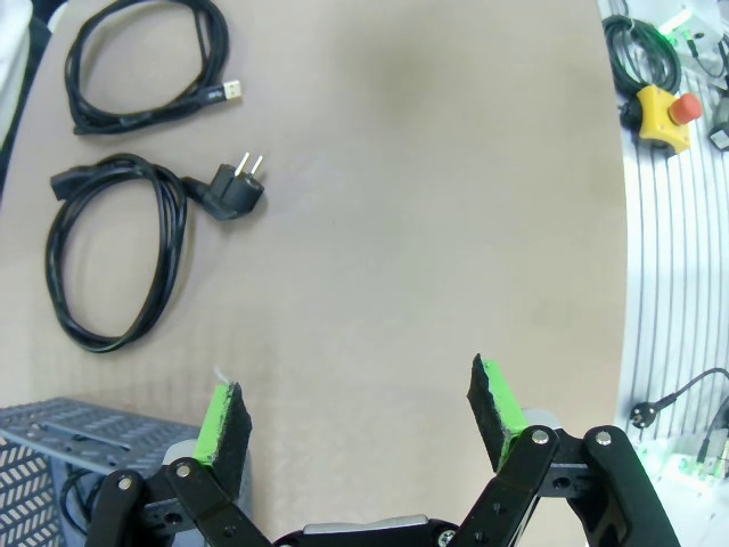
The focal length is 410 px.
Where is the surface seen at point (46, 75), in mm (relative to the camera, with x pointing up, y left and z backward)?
(220, 330, -310)

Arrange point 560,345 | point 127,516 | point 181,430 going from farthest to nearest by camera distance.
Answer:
point 560,345, point 181,430, point 127,516

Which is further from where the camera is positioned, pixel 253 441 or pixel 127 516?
pixel 253 441

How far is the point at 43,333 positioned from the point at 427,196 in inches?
13.78

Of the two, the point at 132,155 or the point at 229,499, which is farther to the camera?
the point at 132,155

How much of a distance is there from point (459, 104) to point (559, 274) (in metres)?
0.164

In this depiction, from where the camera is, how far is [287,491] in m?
0.288

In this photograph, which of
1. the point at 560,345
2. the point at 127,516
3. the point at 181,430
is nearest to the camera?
the point at 127,516

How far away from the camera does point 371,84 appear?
1.047 ft

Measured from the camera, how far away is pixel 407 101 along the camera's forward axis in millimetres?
319

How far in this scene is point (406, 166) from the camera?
31.3 cm

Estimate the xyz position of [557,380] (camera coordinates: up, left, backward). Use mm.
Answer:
(-78, -162, -300)

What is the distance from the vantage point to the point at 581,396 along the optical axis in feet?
0.980

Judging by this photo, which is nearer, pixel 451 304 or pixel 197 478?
pixel 197 478

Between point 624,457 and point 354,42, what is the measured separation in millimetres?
358

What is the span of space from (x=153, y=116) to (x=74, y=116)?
0.291 feet

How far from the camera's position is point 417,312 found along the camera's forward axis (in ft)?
0.993

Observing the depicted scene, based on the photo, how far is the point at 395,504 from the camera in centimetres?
28.8

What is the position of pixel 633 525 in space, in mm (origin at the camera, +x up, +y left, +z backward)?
(-50, -57, -61)

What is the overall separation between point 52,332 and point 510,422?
14.16 inches

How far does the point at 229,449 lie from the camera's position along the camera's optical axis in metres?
0.110

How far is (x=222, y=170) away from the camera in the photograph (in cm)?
28.3

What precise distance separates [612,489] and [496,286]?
24.2 centimetres
